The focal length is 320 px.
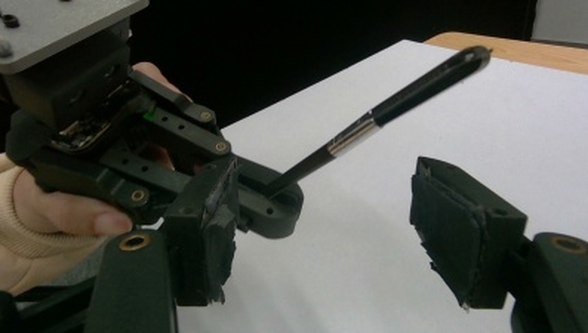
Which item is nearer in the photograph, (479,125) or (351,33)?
(479,125)

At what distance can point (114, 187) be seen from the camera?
5.45 inches

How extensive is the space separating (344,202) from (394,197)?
0.05 meters

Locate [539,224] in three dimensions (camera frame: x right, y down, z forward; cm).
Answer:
(17.9, 4.2, 23.2)

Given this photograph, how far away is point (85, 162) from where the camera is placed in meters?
0.14

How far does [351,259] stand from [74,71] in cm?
21.5

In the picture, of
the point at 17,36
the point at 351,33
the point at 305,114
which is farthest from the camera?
the point at 351,33

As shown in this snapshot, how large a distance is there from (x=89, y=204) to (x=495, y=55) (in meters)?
0.54

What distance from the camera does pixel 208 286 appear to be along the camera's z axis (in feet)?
0.24

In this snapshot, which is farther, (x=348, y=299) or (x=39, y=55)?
(x=348, y=299)

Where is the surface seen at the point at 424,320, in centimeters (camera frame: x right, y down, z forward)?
(8.4, 9.9, 20.5)

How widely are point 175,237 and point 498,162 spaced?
304 mm

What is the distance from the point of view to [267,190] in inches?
5.56

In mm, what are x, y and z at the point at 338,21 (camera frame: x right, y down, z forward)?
(171, -559, 1234)

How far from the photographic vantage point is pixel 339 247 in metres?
0.27

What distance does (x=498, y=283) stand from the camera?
0.07 metres

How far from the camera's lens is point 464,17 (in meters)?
1.24

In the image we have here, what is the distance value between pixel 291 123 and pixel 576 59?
374 millimetres

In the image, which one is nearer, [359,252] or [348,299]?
[348,299]

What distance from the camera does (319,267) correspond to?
0.26m

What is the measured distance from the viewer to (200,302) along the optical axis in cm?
7.4

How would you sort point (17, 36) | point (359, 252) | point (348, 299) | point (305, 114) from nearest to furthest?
point (17, 36) < point (348, 299) < point (359, 252) < point (305, 114)

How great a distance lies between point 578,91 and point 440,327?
11.86 inches
